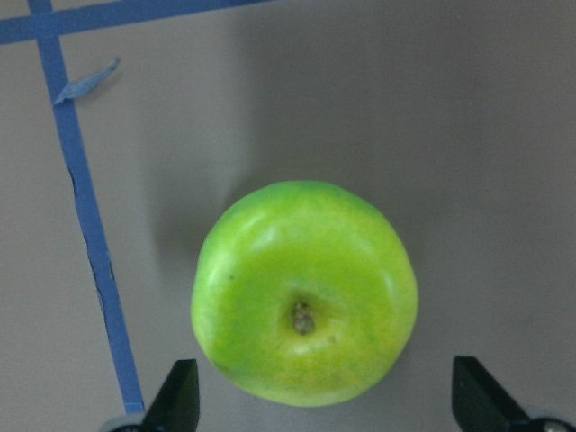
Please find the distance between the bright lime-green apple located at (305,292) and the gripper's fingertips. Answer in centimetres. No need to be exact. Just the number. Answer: 3
